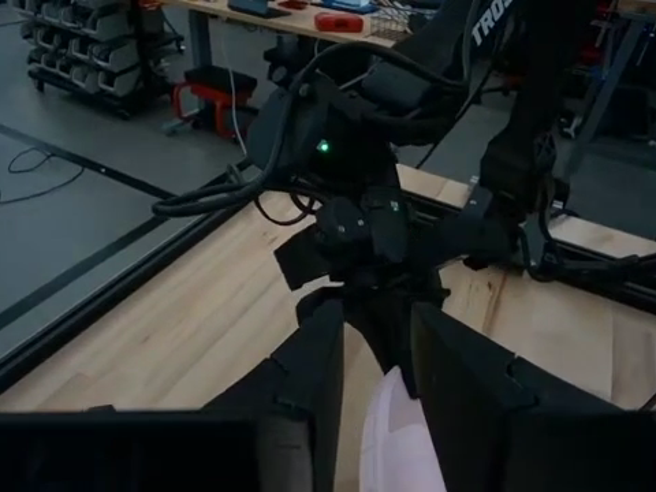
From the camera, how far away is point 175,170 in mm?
2537

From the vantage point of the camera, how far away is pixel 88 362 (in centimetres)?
45.3

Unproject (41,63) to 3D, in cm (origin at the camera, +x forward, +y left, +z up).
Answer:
(313.3, 200.8, 128.0)

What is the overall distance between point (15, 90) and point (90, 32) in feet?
3.393

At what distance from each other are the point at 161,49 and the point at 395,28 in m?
1.949

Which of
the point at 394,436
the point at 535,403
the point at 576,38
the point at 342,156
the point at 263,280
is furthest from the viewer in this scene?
the point at 263,280

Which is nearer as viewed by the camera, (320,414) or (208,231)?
(320,414)

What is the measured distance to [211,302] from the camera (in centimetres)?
53.1

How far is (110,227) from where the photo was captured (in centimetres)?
207.8

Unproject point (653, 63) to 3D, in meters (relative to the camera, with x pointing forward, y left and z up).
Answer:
(2.636, -1.986, 1.112)

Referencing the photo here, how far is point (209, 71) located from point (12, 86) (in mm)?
1678

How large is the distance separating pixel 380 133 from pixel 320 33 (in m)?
1.810

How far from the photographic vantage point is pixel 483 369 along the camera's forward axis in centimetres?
6.9

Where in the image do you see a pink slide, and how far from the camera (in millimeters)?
[388,424], 284 millimeters

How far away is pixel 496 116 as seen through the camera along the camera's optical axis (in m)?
3.309

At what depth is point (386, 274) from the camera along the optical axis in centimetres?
31.1

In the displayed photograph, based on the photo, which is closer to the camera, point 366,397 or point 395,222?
point 395,222

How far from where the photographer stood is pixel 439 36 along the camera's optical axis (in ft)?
1.141
